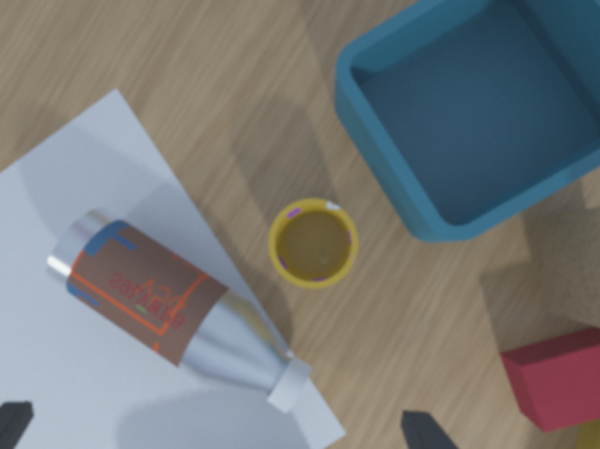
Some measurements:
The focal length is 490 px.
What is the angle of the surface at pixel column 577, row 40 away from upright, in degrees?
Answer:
0
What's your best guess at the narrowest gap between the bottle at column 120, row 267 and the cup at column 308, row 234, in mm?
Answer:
27
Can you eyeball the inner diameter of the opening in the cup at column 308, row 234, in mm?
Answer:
44
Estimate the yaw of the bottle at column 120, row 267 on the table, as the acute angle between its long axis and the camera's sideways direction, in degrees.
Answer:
31
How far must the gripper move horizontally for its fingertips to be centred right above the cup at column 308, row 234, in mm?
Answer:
56
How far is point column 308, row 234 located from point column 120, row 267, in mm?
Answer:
118
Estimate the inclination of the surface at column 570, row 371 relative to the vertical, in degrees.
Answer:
90
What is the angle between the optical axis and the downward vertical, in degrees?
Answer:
4
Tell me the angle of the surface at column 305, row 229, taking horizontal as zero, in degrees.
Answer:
0
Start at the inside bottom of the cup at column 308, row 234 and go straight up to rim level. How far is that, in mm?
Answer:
38
